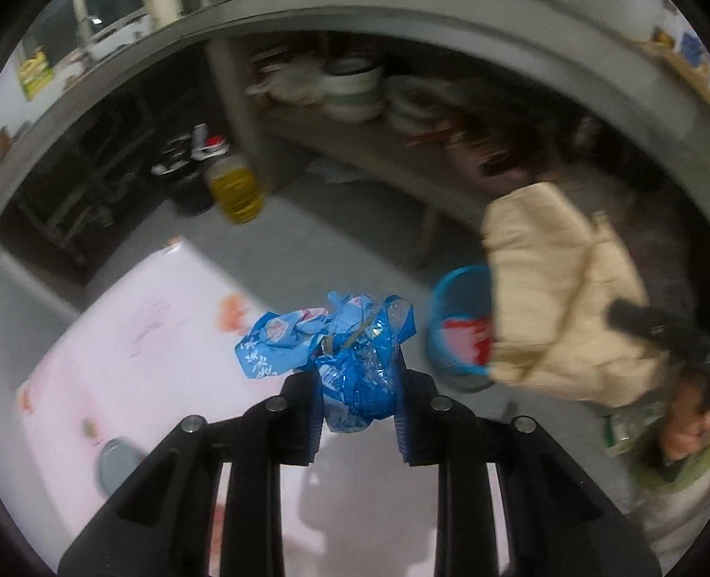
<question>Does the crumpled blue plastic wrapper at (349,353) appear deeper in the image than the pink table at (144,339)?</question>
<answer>No</answer>
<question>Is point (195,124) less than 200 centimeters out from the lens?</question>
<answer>Yes</answer>
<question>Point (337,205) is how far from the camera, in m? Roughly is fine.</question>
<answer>0.99 meters or so.</answer>
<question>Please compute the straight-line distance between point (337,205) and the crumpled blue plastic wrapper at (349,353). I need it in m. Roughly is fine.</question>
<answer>Straight line: 0.95 meters.</answer>
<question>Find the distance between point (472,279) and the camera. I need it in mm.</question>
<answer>Approximately 648 millimeters.</answer>
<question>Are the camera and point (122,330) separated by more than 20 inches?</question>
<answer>No</answer>
